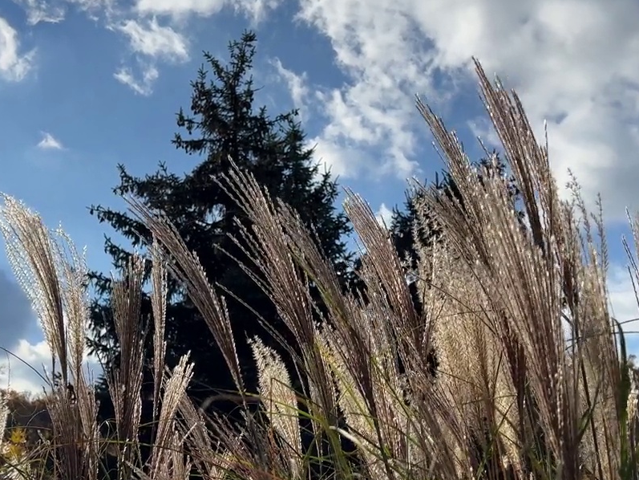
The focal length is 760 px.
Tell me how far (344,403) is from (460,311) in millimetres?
631

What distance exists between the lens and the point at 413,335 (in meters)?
1.71

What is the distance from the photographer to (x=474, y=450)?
1.94 metres

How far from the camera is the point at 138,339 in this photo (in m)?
2.40

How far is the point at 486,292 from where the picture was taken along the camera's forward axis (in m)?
1.39

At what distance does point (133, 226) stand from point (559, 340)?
584 inches

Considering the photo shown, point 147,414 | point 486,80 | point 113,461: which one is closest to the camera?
point 486,80

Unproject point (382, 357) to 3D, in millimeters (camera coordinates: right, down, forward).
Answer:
(161, 300, 1954)

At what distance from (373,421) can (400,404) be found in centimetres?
16

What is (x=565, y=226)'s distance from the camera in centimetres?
129

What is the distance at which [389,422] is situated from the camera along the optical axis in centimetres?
176

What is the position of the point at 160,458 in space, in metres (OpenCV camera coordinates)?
(-0.50, 0.69, 2.39)

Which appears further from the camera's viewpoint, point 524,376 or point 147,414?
point 147,414

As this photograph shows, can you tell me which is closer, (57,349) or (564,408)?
(564,408)

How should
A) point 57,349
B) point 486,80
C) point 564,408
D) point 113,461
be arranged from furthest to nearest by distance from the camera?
point 113,461 > point 57,349 > point 486,80 > point 564,408

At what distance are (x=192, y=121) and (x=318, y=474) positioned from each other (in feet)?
47.3

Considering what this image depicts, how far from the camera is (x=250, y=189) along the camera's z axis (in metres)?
1.75

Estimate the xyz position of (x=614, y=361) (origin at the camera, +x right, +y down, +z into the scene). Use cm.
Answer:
(52, 21, 137)

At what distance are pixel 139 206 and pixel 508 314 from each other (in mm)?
1205

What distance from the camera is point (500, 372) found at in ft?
6.58

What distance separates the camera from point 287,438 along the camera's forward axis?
98.8 inches

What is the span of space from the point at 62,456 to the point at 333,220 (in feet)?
41.8

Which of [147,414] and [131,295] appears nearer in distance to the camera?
[131,295]
